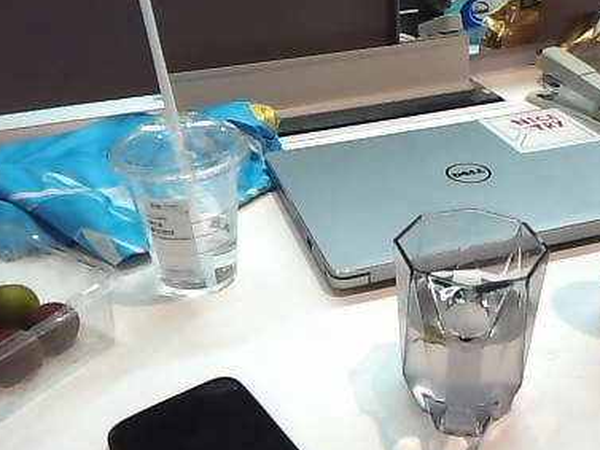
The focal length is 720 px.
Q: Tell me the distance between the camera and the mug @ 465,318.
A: 33.8 centimetres
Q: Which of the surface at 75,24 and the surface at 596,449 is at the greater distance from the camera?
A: the surface at 75,24
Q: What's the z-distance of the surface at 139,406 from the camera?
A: 43.6 centimetres
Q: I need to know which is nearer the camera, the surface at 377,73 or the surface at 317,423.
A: the surface at 317,423
